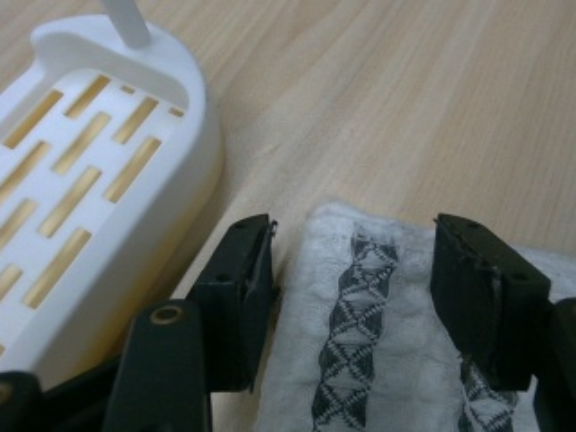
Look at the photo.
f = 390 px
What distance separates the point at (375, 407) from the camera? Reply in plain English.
Roughly 95 mm from the viewpoint.
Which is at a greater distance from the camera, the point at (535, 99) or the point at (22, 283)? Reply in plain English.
The more distant is the point at (535, 99).
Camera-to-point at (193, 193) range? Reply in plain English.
The point at (193, 193) sits about 108 mm away.
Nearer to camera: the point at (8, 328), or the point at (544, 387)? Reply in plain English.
Closer: the point at (544, 387)
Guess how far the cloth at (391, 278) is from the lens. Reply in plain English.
106 mm from the camera.
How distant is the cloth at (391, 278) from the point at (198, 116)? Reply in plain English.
That's roughly 66 mm.
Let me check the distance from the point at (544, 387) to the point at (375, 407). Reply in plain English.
Approximately 44 mm.
